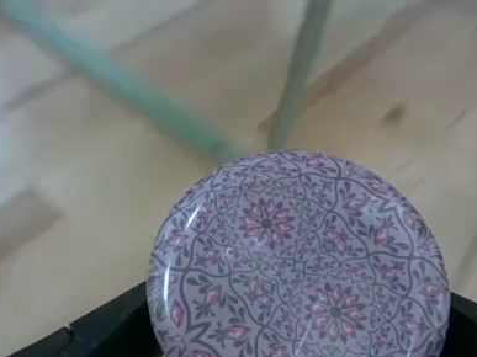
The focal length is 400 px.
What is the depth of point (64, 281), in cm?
15.8
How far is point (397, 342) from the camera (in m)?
0.072
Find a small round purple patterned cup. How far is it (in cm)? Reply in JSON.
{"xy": [300, 289], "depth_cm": 7.6}
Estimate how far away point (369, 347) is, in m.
0.072
